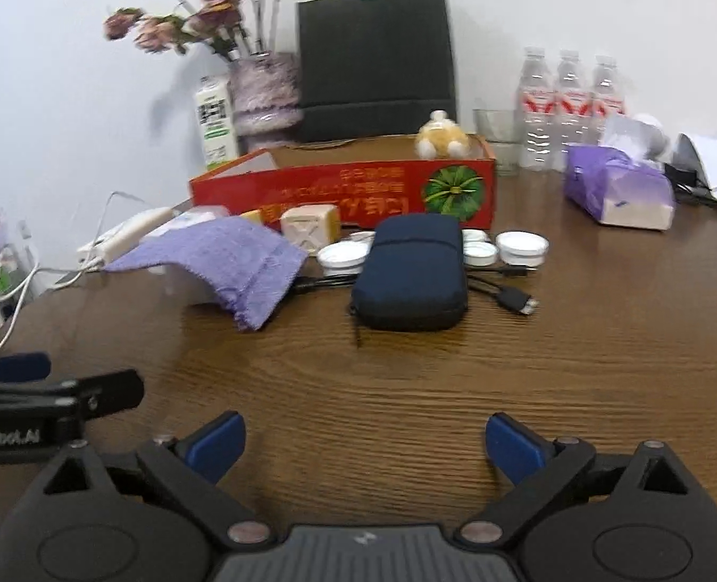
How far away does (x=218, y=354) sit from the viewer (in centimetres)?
23.2

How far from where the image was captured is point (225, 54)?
58.2cm

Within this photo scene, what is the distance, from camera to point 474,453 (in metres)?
0.150

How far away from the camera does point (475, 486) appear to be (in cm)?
13.6

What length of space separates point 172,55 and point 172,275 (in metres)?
0.735

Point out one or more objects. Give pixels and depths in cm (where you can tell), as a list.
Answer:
- purple tissue pack (616, 194): 34.1 cm
- black cable (509, 301)

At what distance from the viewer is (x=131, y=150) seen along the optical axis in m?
0.861

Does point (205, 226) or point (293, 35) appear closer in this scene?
point (205, 226)

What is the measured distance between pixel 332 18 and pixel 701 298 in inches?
24.38

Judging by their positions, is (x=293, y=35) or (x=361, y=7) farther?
(x=293, y=35)

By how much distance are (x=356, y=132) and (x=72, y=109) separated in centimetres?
91.4

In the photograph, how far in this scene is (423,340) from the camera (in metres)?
0.223

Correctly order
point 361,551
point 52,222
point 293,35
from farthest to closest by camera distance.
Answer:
point 52,222
point 293,35
point 361,551

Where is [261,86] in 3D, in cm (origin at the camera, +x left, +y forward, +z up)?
(16.3, 59.2, 34.8)

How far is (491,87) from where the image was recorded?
1.955 ft

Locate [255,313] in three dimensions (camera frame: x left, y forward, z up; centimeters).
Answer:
(6.5, 24.6, -1.4)

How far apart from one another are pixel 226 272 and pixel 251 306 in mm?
27

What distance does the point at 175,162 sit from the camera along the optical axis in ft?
2.774
